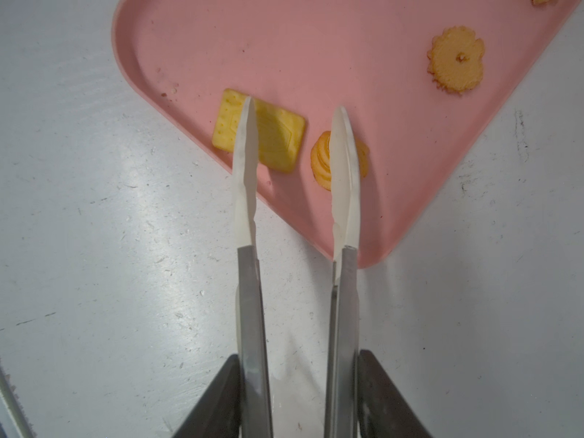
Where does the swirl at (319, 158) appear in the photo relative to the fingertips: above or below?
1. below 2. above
2
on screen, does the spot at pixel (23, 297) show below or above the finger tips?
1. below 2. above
2
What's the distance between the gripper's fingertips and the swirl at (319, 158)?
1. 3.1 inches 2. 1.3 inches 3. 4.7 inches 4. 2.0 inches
3
